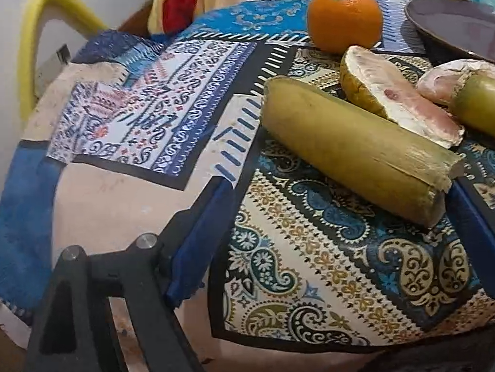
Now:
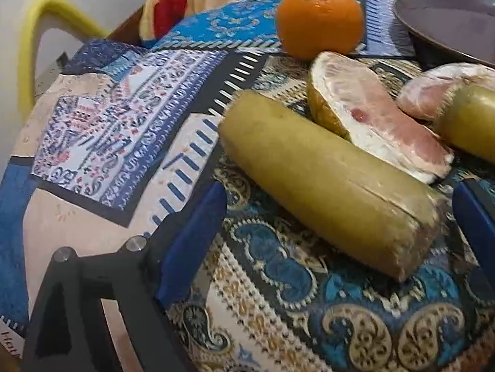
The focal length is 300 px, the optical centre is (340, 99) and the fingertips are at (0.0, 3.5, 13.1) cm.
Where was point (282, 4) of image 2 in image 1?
[313, 3]
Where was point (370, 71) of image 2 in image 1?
[390, 63]
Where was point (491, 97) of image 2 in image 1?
[494, 85]
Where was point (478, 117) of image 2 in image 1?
[484, 101]
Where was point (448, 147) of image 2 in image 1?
[460, 124]
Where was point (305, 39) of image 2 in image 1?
[336, 34]
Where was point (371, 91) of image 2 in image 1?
[395, 78]
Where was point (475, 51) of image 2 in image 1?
[477, 51]
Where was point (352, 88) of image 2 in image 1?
[380, 74]
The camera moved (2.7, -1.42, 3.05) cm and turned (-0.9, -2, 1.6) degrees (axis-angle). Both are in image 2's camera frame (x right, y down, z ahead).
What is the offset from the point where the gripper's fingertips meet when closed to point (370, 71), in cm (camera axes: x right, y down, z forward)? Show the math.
In image 1: (390, 63)
Lens distortion: small
Corrected for the turn = (390, 63) rotated by (0.9, 2, -1.6) degrees = (400, 56)
Shift in x = 400 - 370 = 30 px
Pixels from centre = 400 - 340 = 60 px
Depth = (focal length * move right - pixels from centre * move ahead) / shift = (300 * 2.7 - 60 * 3.05) / 30 = (810 - 183) / 30 = 627 / 30 = 20.9 cm
Right of the camera = (x - centre x) * depth / focal length = (370 - 340) * 20.9 / 300 = 2.1 cm
Down from the camera = (y - centre y) * depth / focal length = (71 - 99) * 20.9 / 300 = -2.0 cm
Offset = (right, down, depth) - fingertips = (2.1, -2.0, 20.9) - (0.0, 3.5, 13.1) = (2.1, -5.5, 7.8) cm
Is that point where the fingertips would close? no
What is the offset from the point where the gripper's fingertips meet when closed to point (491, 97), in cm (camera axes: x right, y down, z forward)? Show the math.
In image 1: (494, 85)
Lens distortion: too large to triangulate
Estimated depth ~ 13.8 cm
Right of the camera ~ 7.6 cm
Down from the camera ~ -0.1 cm
Offset = (right, down, depth) - fingertips = (7.6, -0.1, 13.8) - (0.0, 3.5, 13.1) = (7.6, -3.6, 0.7) cm
Is that point where the fingertips would close? no
